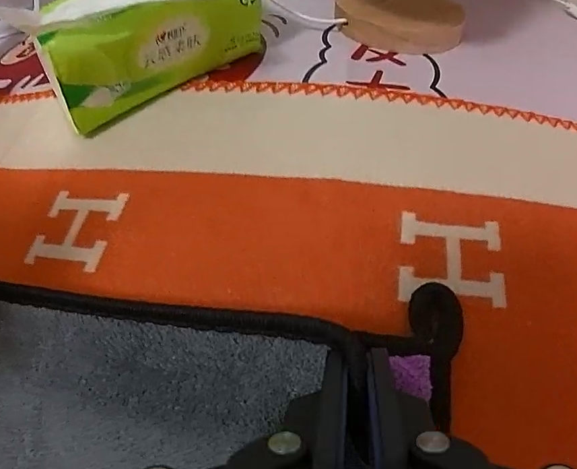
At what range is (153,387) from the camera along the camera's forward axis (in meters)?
0.126

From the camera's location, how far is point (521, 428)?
0.119m

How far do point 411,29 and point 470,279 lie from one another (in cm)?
18.4

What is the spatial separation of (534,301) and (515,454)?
0.215ft

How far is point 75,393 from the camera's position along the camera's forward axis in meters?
0.124

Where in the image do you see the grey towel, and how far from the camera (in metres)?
[51,397], 0.123 metres

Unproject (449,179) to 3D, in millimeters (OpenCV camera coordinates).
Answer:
(77, -27, 188)

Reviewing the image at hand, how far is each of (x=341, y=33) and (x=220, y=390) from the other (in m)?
0.256

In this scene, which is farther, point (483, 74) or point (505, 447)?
point (483, 74)

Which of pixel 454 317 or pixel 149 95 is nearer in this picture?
pixel 454 317

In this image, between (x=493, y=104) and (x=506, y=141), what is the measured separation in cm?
3.5

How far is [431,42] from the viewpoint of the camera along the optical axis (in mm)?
255

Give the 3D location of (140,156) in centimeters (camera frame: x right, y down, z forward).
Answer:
(-8.0, -4.1, 20.7)

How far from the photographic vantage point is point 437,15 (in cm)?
25.8

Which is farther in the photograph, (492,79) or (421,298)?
(492,79)

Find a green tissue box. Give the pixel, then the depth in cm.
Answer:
[152, 43], 20.2 cm

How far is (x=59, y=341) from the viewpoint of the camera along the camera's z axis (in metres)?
0.136

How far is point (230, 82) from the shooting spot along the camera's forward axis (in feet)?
0.783

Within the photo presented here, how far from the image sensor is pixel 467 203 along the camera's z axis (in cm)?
18.0
